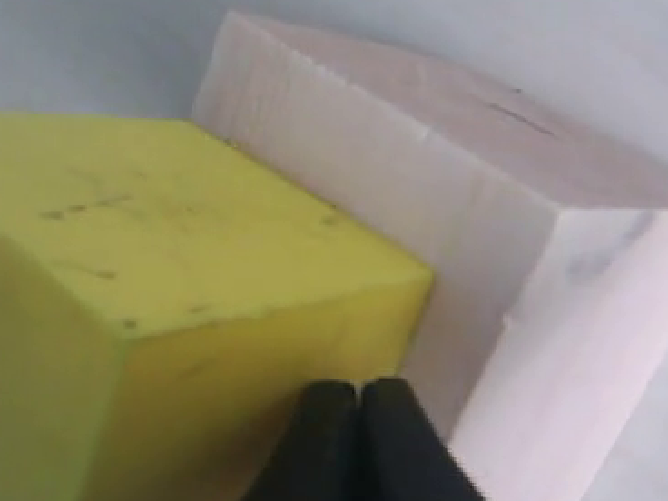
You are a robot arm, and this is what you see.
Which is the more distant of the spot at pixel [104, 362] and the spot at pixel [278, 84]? The spot at pixel [278, 84].
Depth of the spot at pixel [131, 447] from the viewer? 9.8 centimeters.
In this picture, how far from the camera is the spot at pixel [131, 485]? 10.2 centimeters.
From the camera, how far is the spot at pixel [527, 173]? 13.5 centimeters.
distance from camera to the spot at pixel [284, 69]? 15.7 centimeters.
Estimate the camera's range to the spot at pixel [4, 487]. 10.3 centimeters.
